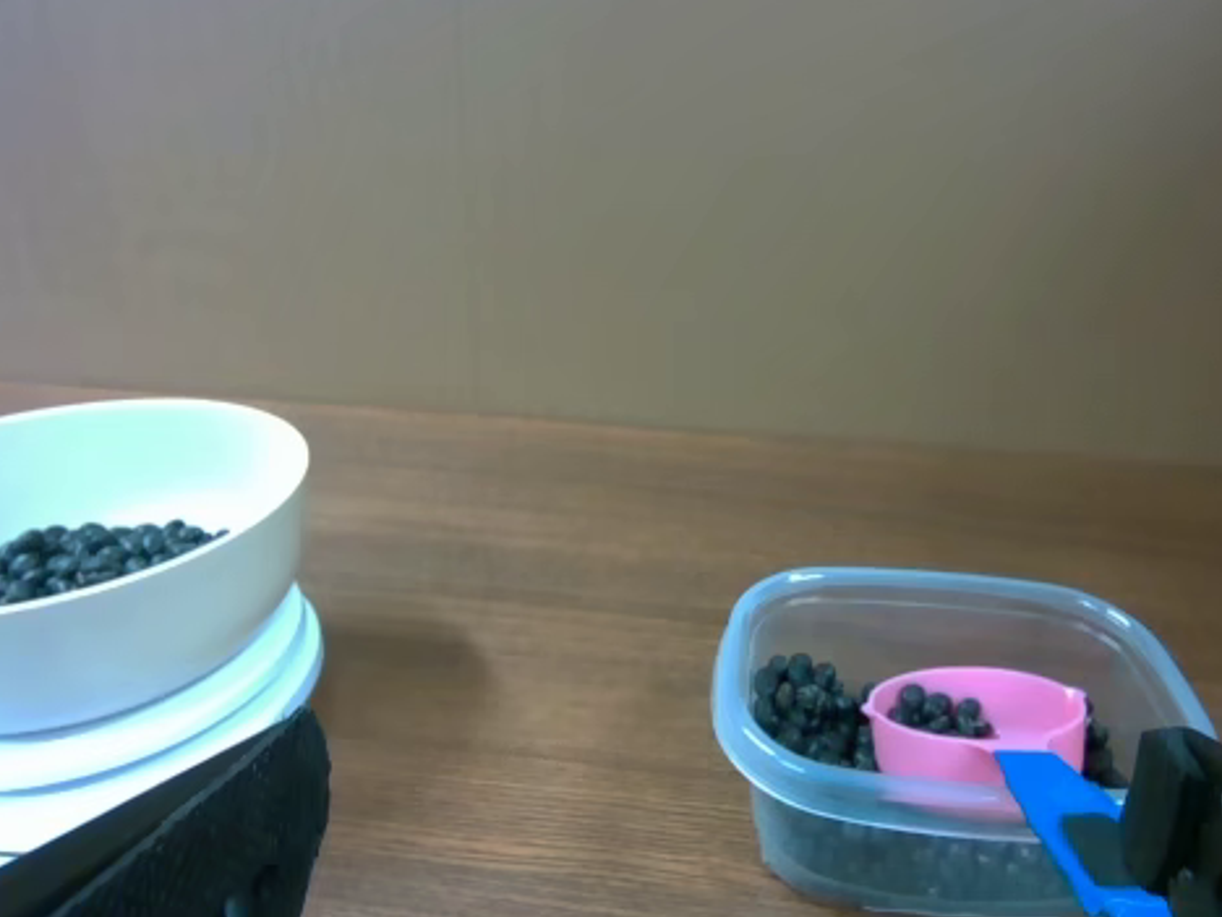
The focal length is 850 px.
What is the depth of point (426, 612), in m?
0.420
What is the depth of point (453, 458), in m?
0.573
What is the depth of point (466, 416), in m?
0.637
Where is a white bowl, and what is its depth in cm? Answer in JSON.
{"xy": [56, 662], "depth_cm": 25.9}
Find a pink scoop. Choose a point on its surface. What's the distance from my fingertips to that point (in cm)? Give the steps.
Where the fingertips would meet: at (738, 766), depth ≈ 9.5 cm
Pink scoop: at (1030, 706), depth ≈ 31.8 cm
Forward = object depth - fingertip depth = 31.8 - 9.5 = 22.3 cm
Right of the fingertips ≈ 10.9 cm
Down from the fingertips ≈ 6.0 cm
Straight-line distance = sqrt(forward^2 + right^2 + down^2) = sqrt(22.3^2 + 10.9^2 + 6.0^2) = 25.5 cm
